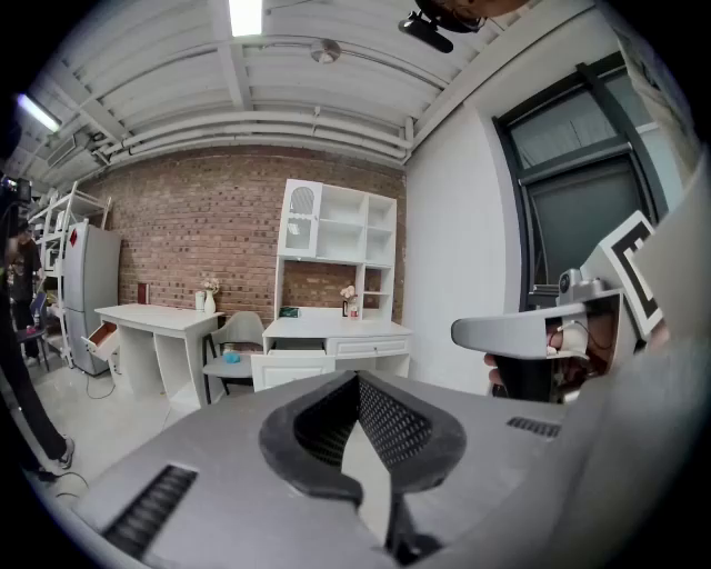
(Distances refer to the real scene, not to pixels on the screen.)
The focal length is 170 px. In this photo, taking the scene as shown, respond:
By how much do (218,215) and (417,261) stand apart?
2.10 meters

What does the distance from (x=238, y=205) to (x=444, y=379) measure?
8.120ft

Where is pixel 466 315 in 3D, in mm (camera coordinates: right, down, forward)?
(819, 233, 1089)

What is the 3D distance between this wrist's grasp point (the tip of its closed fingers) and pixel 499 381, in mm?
137

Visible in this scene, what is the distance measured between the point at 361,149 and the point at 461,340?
209.5cm

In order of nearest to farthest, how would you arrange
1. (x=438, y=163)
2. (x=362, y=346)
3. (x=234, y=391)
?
(x=362, y=346), (x=234, y=391), (x=438, y=163)

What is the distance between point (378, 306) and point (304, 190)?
134.1 centimetres

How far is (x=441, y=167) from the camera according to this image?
1348 millimetres

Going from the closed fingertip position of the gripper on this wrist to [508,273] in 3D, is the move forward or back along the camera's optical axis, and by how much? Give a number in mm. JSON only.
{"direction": "forward", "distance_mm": 722}

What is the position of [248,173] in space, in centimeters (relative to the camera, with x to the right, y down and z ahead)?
(-111.2, -114.9, 139.9)

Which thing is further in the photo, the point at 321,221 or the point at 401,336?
the point at 321,221

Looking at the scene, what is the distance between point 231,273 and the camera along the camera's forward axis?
1.40 metres

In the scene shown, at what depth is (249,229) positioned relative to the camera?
143.7 cm

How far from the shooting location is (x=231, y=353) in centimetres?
104.8

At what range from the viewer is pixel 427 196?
1574mm

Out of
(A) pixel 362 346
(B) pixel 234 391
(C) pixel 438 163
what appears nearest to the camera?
(A) pixel 362 346

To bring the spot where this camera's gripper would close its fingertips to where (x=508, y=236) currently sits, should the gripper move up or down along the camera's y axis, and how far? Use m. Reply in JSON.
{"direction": "up", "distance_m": 0.359}

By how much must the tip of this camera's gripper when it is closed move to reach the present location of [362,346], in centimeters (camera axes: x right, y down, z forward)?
(4.6, 36.0, 95.0)

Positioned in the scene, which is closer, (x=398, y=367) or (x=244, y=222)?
(x=398, y=367)

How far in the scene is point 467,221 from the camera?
1115 millimetres

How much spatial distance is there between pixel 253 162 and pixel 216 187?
18.72 inches

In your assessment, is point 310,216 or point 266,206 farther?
point 266,206

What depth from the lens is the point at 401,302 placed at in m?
1.91

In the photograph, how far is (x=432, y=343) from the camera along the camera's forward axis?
1.38 meters

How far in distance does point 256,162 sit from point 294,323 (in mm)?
1725

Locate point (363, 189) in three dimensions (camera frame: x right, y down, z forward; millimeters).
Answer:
(106, -1072, 1763)

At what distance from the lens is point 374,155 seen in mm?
1612
